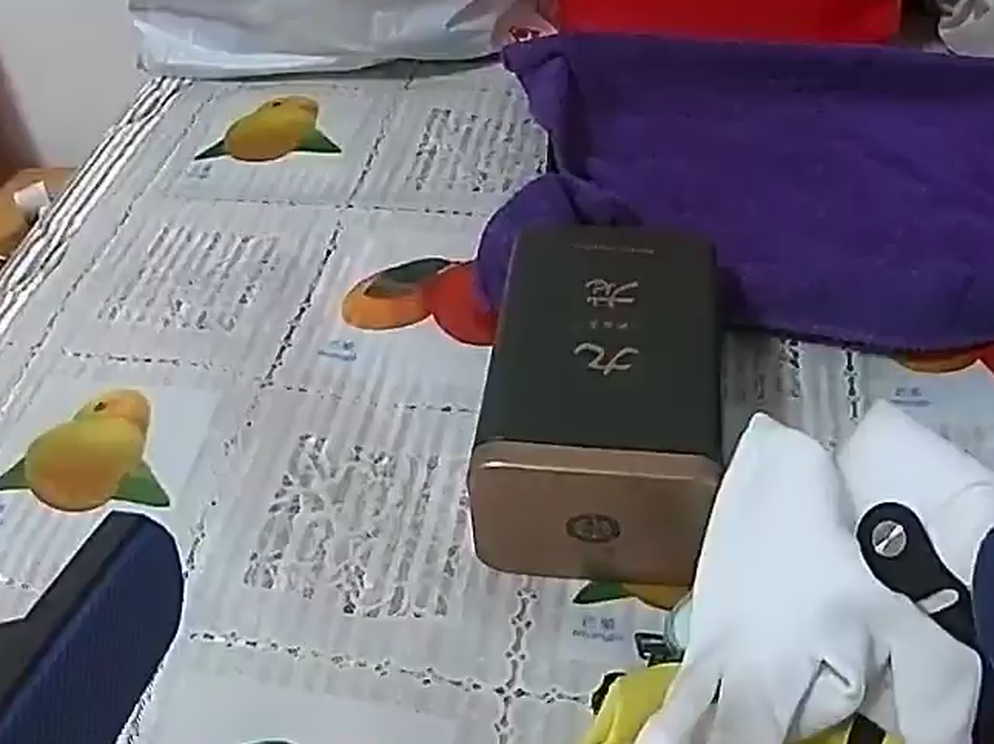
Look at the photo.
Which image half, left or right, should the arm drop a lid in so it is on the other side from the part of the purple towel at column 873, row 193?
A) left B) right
A) left
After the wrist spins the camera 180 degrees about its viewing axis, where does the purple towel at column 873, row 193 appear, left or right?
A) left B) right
A) left
